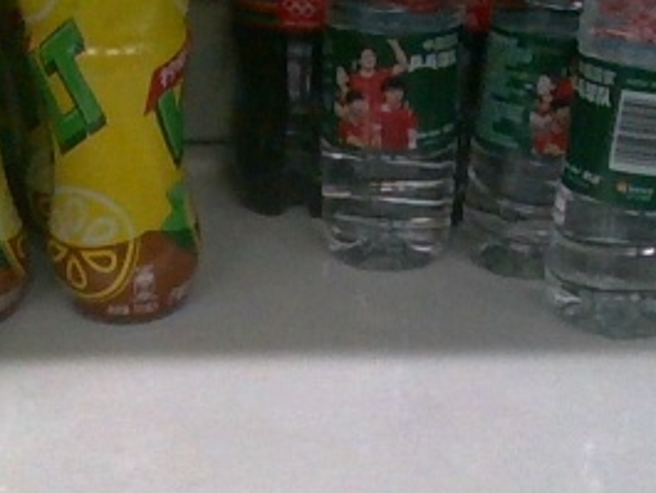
(1) Tell me the distance between the camera and the point at 107,330.
Solution: 42.9 centimeters.
(2) Could you estimate how far the point at 216,432 is from the camera?
Solution: 36.1 centimeters.
(3) depth of the point at 545,43
Solution: 44.0 centimeters.
(4) which of the point at 424,117 and the point at 58,55 does the camera see from farther away
Solution: The point at 424,117.
